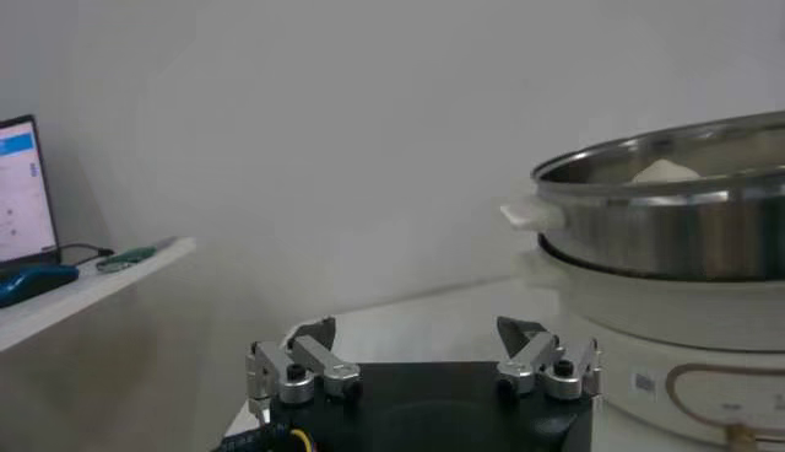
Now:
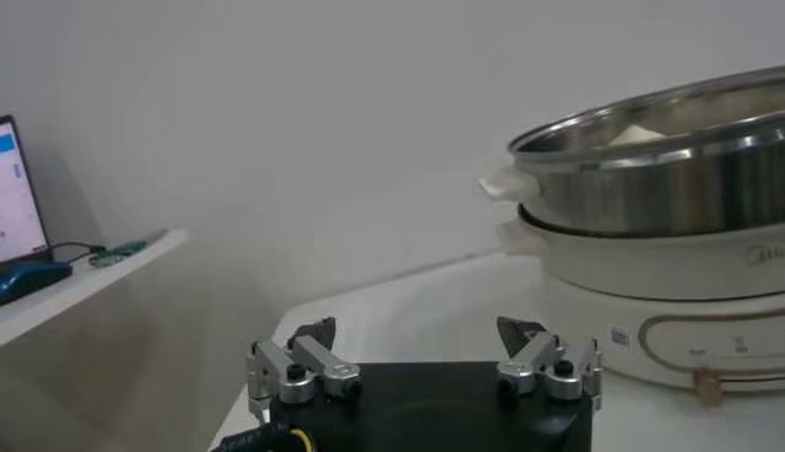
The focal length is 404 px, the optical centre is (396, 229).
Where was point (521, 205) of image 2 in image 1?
[542, 236]
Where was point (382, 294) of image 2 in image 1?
[389, 315]
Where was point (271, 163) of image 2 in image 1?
[285, 176]
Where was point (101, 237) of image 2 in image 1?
[110, 240]
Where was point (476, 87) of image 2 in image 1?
[496, 110]
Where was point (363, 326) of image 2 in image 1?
[369, 348]
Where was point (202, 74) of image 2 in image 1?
[223, 84]
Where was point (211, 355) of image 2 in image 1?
[212, 366]
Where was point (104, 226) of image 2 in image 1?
[114, 230]
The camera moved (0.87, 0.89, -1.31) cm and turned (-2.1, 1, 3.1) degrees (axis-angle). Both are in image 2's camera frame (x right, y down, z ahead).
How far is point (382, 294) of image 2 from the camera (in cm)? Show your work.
Same point in image 1: (389, 315)
Lens distortion: small
Corrected for the turn = (389, 315) rotated by (2.1, -1, -3.1) degrees = (386, 300)
Disparity in y = 300 - 294 = 6 px, too small to triangulate
Depth ≈ 69.9 cm
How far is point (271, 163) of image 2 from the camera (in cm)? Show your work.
Same point in image 1: (285, 176)
Lens distortion: small
Corrected for the turn = (285, 176) rotated by (2.1, -1, -3.1) degrees = (274, 167)
Disparity in y = 167 - 163 = 4 px, too small to triangulate
Depth ≈ 71.0 cm
